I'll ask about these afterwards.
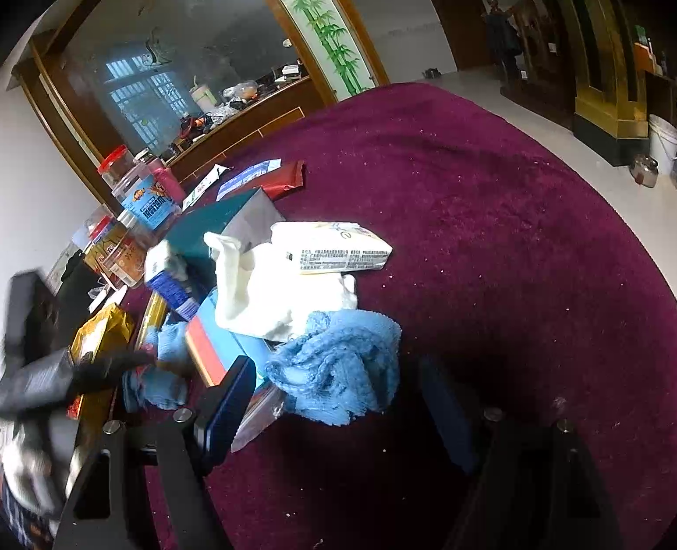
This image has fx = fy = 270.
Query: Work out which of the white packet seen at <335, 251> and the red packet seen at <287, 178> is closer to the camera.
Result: That would be the white packet.
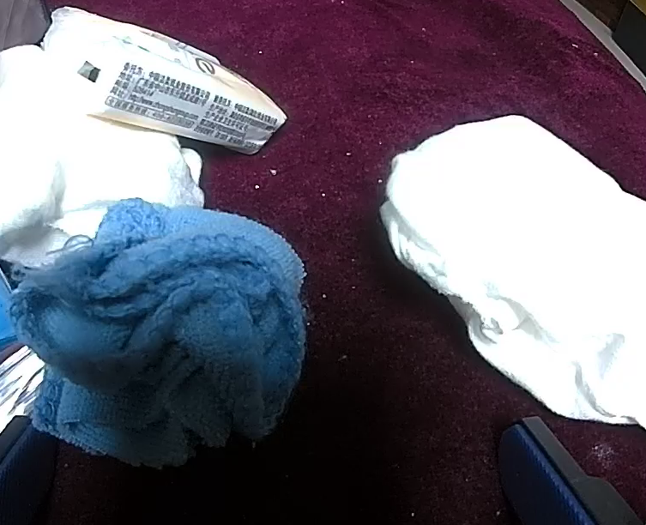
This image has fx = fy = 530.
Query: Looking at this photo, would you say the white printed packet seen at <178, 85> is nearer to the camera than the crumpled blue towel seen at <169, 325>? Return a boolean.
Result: false
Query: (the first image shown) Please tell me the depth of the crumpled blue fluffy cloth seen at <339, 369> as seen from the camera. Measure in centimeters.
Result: Roughly 10.2 cm from the viewpoint.
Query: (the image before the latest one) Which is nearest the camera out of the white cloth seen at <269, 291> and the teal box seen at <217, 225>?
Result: It looks like the white cloth is nearer.
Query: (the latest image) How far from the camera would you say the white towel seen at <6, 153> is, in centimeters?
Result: Maybe 10.4 cm.
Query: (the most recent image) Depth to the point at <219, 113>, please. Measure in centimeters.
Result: Around 14.1 cm.
